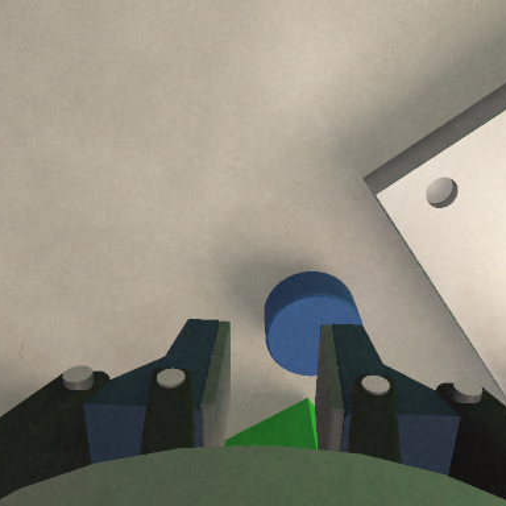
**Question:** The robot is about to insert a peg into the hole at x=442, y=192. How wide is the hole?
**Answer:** Roughly 12 millimeters

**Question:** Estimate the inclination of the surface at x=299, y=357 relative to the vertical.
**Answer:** Roughly 90°

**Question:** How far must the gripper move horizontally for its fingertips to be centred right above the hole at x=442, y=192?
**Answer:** Roughly 65 millimeters

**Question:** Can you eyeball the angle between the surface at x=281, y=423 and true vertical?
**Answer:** Roughly 0°

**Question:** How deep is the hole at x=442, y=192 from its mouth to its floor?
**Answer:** Roughly 6 millimeters

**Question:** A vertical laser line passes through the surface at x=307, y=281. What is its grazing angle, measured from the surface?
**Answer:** Roughly 0°

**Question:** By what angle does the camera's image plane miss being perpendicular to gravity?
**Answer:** Roughly 25°

